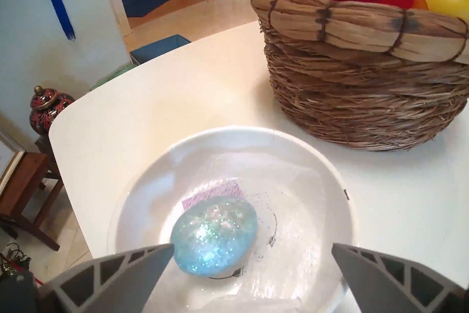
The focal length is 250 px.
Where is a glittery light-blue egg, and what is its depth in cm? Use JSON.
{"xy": [214, 239], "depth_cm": 12.5}
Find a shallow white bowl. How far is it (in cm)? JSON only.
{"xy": [300, 205], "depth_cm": 17.4}
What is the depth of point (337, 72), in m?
0.16
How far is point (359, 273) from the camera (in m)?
0.09
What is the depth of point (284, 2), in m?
0.15
